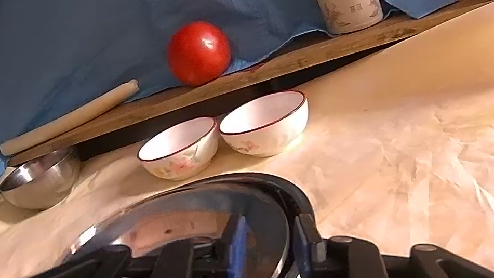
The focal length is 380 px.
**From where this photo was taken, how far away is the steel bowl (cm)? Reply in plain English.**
40.1 centimeters or so.

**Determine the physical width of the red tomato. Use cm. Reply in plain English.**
About 7.1 centimeters, judging by the image.

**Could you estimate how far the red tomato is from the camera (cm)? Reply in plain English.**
39.6 centimeters, roughly.

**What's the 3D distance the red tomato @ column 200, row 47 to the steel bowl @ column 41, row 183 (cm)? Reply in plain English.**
The distance is about 25.0 centimeters.

